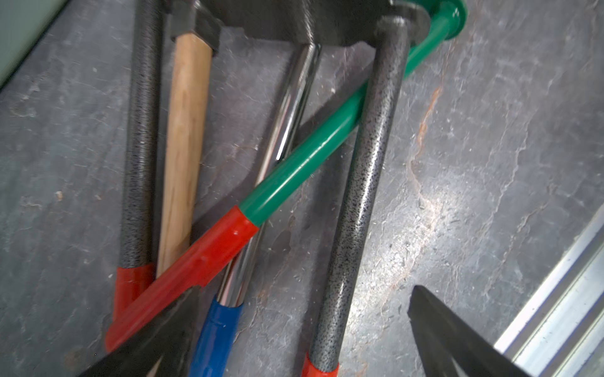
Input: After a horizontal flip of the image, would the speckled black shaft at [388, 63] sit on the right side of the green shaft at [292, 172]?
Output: no
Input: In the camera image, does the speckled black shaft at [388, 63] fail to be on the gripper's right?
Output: no
